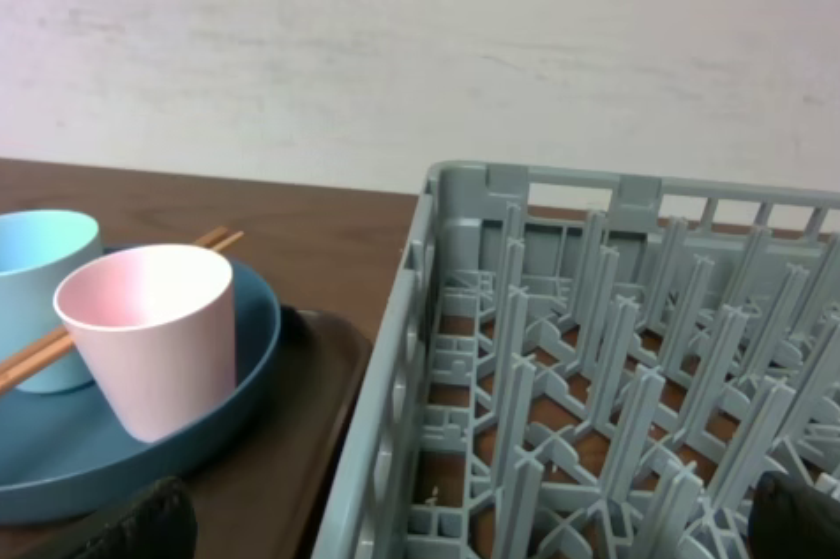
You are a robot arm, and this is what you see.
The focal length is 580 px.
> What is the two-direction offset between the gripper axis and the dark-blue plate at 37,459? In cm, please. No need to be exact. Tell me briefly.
Go 21 cm left and 11 cm down.
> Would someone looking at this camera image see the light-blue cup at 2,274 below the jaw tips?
No.
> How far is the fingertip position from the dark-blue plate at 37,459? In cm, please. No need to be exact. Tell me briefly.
28 cm in a straight line.
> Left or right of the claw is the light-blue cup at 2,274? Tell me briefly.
Should be left.
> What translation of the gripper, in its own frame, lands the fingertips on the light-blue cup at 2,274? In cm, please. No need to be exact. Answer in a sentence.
The gripper should go 21 cm left, 2 cm down and 17 cm forward.
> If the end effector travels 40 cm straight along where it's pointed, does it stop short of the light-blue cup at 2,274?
no
